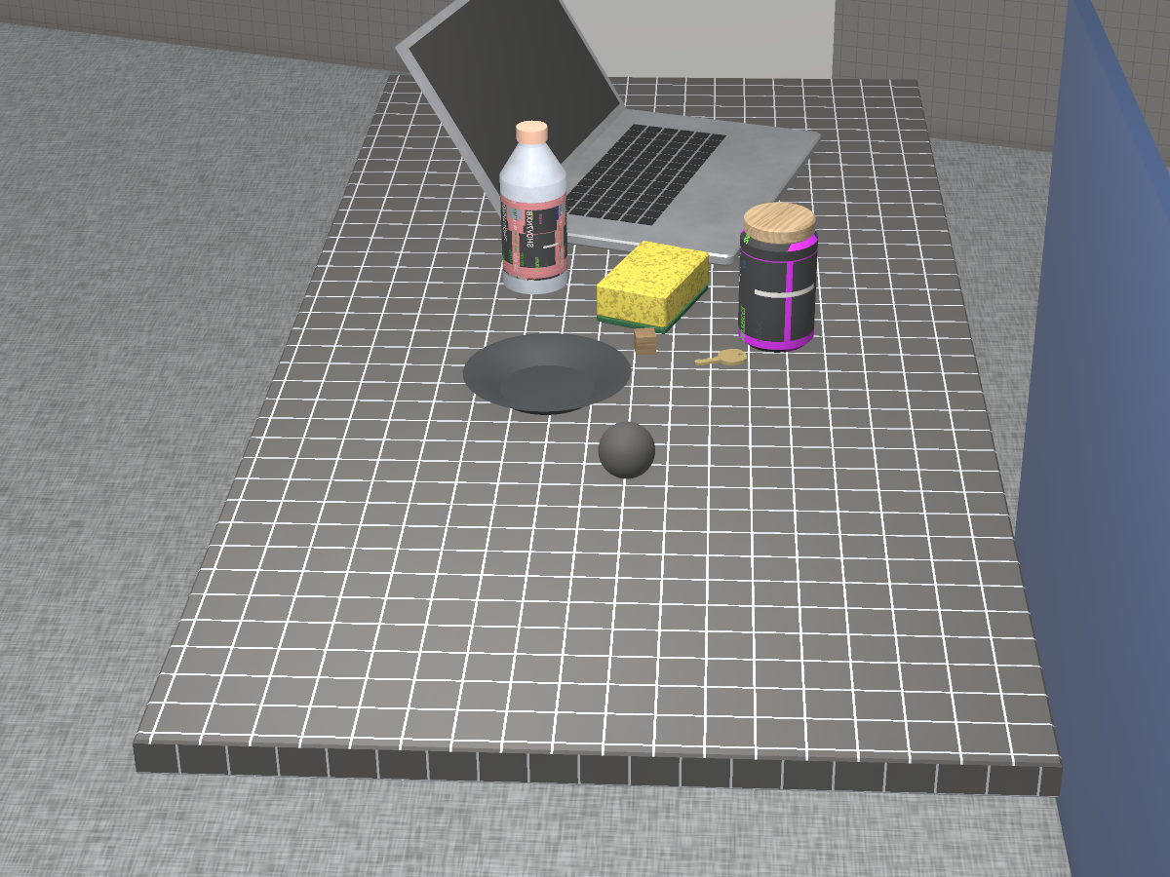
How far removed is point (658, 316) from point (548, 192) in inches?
6.50

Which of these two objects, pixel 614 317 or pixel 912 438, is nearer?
pixel 912 438

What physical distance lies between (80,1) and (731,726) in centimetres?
390.0

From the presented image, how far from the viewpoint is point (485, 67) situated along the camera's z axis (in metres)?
2.349

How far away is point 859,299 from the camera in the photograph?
7.061 feet

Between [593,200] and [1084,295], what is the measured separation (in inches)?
22.82

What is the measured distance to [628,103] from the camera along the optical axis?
8.607 feet

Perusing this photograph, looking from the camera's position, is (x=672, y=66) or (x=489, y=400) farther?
(x=672, y=66)

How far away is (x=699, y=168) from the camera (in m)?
2.416

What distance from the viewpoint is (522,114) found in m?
2.378

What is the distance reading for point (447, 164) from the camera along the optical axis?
8.091ft

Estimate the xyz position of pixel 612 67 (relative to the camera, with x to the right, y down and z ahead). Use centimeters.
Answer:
(5.5, -73.5, 436.0)

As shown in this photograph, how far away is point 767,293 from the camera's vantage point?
6.632 ft

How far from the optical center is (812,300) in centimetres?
204.4

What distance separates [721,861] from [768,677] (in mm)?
976

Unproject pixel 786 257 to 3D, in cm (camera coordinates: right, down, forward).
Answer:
(18.3, -16.4, 200.2)

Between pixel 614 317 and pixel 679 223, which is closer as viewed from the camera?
pixel 614 317
